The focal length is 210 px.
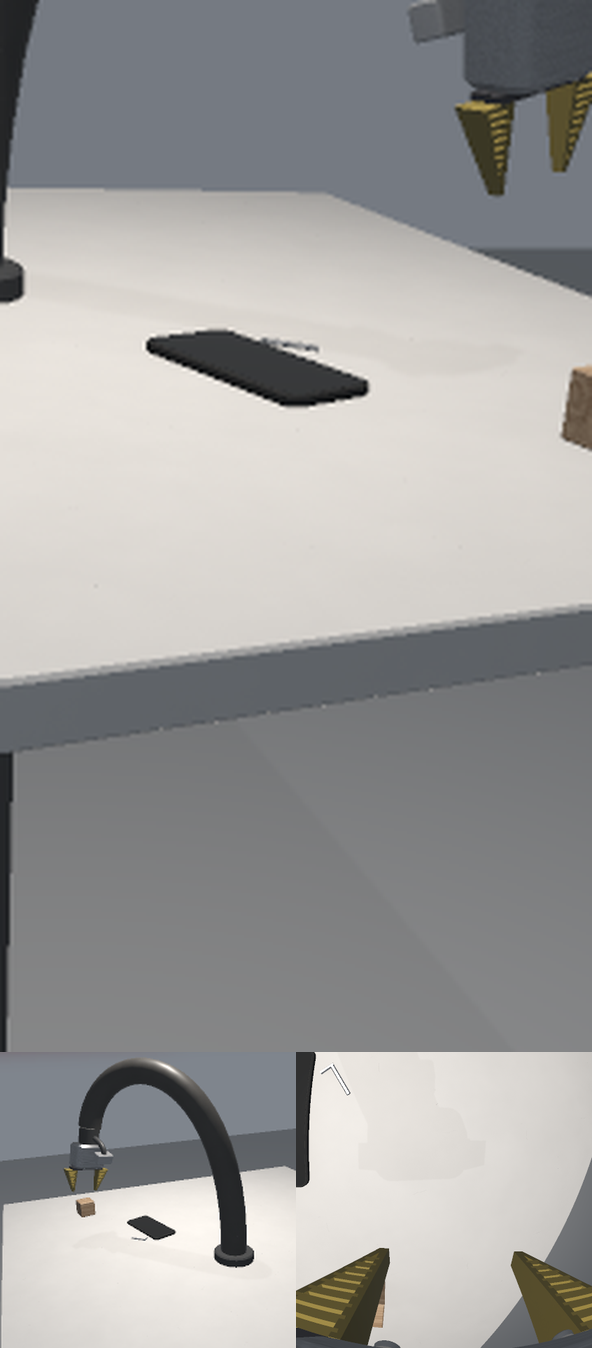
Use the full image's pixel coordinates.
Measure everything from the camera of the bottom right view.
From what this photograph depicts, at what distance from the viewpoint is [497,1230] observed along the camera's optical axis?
0.247 meters

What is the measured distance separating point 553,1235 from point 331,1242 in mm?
296

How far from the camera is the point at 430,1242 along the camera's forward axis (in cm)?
23.0

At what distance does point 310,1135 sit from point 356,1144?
0.050 m

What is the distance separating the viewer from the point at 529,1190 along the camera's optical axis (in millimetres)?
240

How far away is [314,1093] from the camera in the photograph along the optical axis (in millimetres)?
155

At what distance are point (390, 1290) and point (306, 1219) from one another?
13.6cm

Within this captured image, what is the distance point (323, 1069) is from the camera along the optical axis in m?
0.146

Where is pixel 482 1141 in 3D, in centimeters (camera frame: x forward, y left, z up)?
(20.9, -4.1, 6.0)

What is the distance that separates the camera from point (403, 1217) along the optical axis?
21.4 centimetres

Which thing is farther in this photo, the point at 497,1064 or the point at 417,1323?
the point at 417,1323

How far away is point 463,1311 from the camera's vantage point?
11.07 inches

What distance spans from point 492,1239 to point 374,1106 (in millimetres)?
201

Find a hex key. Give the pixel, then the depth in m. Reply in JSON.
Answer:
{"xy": [337, 1076], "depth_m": 0.153}

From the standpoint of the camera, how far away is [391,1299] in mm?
246

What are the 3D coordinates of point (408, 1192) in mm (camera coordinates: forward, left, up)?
(207, 36, 8)
